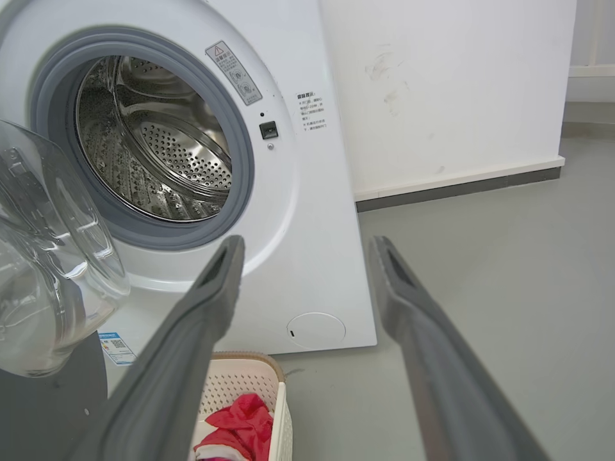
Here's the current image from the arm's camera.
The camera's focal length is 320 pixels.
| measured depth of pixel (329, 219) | 0.49 m |
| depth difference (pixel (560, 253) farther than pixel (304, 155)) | 0.35 m |
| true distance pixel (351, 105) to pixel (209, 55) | 0.65 m |
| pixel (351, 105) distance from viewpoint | 0.96 m |
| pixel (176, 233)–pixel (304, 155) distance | 0.29 m |
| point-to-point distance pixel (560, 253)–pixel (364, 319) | 0.56 m |
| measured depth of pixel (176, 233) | 0.56 m |
